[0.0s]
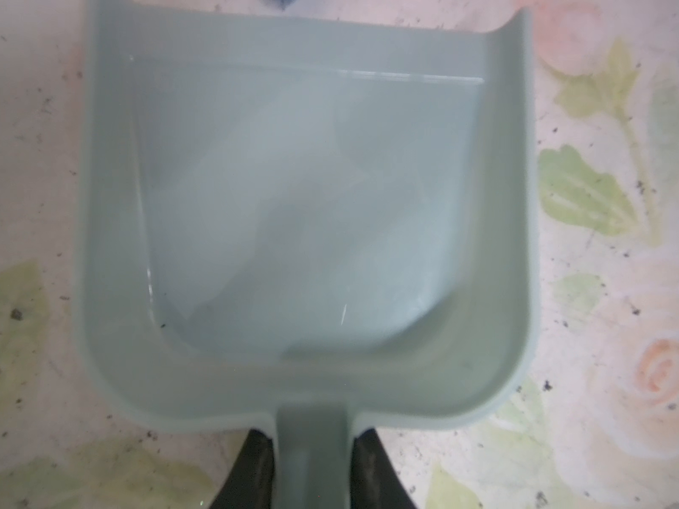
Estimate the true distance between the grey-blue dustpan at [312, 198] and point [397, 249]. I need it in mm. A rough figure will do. I'd say 34 mm.
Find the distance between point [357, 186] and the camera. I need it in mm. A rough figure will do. Point [357, 186] sits about 98 mm away.
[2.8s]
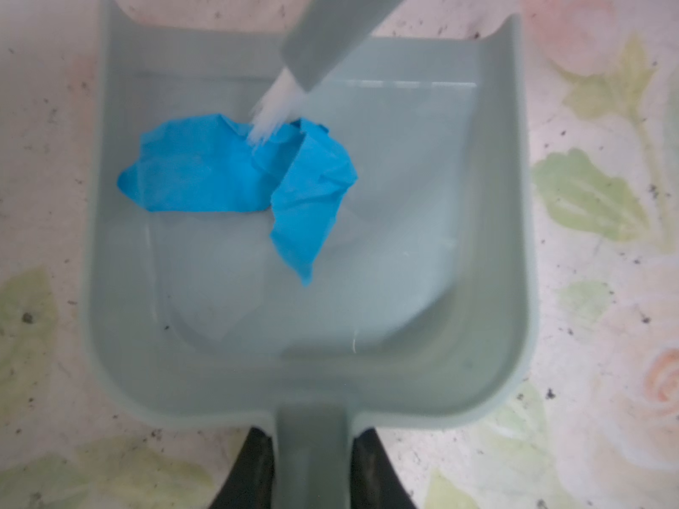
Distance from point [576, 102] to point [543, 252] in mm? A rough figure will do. I'd say 55 mm.
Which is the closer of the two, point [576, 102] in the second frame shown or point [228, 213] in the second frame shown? Pretty sure it's point [228, 213] in the second frame shown.
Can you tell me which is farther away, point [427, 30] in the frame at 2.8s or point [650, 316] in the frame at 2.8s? Point [650, 316] in the frame at 2.8s is further.
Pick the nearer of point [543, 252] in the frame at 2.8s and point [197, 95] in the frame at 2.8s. Point [197, 95] in the frame at 2.8s is closer.
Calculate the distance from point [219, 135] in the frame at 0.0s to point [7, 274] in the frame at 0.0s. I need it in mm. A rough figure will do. Best guess: 78 mm.
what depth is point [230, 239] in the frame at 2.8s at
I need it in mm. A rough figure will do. Depth: 92 mm.
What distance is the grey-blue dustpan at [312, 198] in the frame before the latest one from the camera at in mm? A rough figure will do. I'd say 96 mm.
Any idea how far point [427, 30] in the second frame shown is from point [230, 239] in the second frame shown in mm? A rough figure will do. Estimated: 98 mm.
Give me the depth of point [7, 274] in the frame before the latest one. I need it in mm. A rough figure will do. Approximately 80 mm.
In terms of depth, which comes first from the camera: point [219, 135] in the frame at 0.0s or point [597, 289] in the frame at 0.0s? Point [219, 135] in the frame at 0.0s sits closer.
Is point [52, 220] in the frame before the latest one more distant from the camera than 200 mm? No.
